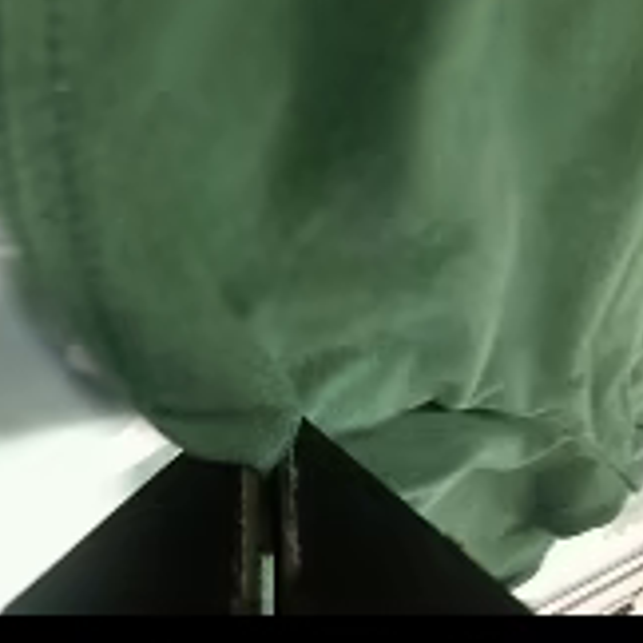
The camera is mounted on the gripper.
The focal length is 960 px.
Question: Find the distance between pixel x=21, y=37 and the camera.
Answer: 9.8 cm

Question: Check whether the distance from the camera to pixel x=621, y=529 exceeds 20 cm.
Answer: yes

Question: Between pixel x=454, y=430 and pixel x=390, y=192, what's the distance?
Answer: 8.7 cm

Question: Any idea how far pixel x=21, y=37 is from pixel x=577, y=156?
Answer: 13.0 cm

Question: From where this photo was taken, how far away is pixel x=390, y=192?
Answer: 15.3 cm

Question: Can you tell me which is farther away, pixel x=77, y=53 or pixel x=577, y=156?
Answer: pixel x=577, y=156

Question: How far is pixel x=371, y=180 from where the picture was taken?
Answer: 14.9 cm

